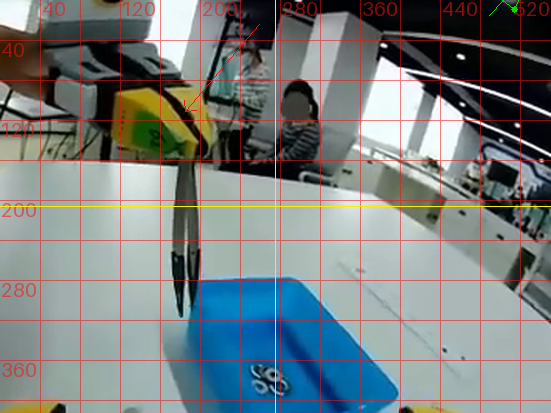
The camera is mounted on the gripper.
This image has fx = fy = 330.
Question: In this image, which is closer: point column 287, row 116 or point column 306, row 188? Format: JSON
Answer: {"result": "point column 306, row 188"}

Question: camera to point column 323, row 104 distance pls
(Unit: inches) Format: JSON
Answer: {"result_in": 163.5}

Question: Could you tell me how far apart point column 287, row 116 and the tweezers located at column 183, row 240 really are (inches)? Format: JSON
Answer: {"result_in": 86.3}

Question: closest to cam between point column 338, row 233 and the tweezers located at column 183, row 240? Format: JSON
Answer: {"result": "tweezers located at column 183, row 240"}

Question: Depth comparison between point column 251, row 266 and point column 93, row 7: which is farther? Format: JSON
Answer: {"result": "point column 251, row 266"}

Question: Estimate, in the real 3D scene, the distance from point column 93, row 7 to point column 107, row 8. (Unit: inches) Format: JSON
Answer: {"result_in": 0.4}

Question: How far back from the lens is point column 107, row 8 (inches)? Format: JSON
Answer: {"result_in": 6.6}

